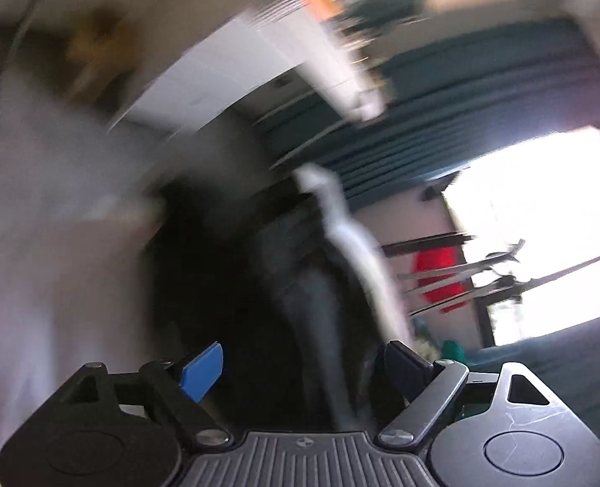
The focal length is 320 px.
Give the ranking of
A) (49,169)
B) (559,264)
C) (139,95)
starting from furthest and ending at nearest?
(559,264)
(139,95)
(49,169)

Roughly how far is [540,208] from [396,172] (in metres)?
1.024

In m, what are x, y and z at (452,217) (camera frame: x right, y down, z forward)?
(0.947, -0.181, 1.817)

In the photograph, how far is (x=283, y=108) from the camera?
1.992m

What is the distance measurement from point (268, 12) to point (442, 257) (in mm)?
1238

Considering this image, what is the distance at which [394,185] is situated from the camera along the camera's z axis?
1846 millimetres

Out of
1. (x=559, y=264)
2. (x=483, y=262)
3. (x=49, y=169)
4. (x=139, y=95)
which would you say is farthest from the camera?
(x=559, y=264)

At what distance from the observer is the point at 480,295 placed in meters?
1.167

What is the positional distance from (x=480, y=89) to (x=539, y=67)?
50.8 cm

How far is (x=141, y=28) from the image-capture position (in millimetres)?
936

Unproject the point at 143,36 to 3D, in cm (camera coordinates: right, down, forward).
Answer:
(-60.5, -82.8, 92.9)

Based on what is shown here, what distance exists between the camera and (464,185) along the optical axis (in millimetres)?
1862

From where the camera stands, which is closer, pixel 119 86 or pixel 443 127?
pixel 119 86

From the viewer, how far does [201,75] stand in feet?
3.221

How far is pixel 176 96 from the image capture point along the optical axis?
3.398 feet

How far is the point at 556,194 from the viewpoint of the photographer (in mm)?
1562

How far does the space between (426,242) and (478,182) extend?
109.7 cm

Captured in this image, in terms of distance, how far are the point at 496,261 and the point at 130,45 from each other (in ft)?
5.709

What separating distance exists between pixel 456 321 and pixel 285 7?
186.6 cm

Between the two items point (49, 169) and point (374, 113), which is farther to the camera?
point (374, 113)

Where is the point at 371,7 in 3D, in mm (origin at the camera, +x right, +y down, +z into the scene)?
(353, -1234, 1266)

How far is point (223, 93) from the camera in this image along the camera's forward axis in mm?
1130
